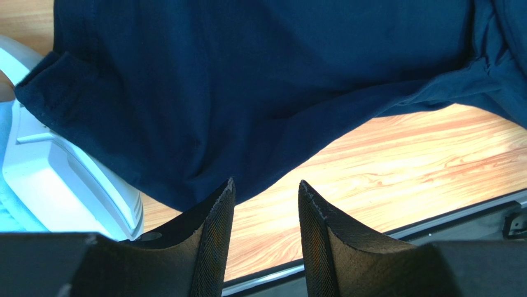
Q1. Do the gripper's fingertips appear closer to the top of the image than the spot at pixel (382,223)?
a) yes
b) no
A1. a

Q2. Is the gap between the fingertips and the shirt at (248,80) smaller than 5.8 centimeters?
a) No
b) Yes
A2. a

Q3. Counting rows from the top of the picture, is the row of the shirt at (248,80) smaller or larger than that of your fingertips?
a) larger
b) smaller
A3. b

